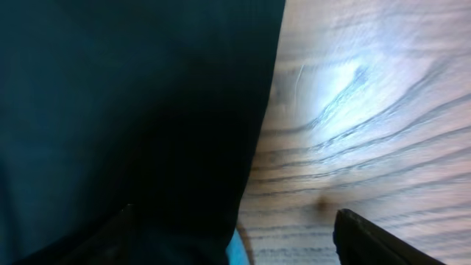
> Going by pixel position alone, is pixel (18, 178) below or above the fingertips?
Above
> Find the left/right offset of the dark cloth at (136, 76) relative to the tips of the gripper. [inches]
Left 1.9 in
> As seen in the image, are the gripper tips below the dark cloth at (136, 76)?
Yes
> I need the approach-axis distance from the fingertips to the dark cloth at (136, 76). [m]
0.047 m
